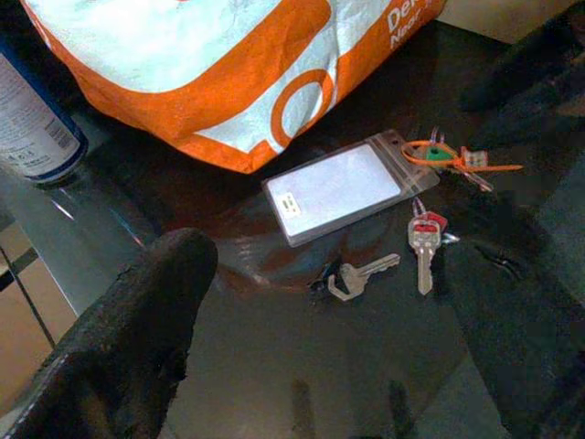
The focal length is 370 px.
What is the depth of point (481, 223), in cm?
22.5
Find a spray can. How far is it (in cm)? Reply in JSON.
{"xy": [43, 145], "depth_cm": 28.5}
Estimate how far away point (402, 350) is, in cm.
19.5
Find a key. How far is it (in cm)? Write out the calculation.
Position in the image: (423, 230)
Endpoints: (425, 219), (425, 294)
Size in the image = 294 - 219 = 75 px
True size ≈ 4.6 cm
Depth = focal length × true size / size in the image = 370 × 4.6 / 75 = 22.7 cm
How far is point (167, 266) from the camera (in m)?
0.076
